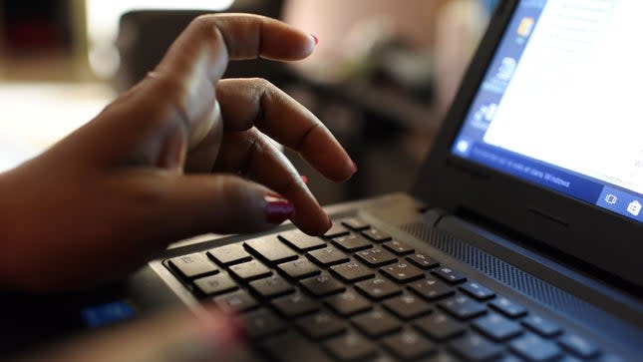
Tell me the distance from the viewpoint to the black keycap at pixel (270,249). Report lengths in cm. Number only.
35.9
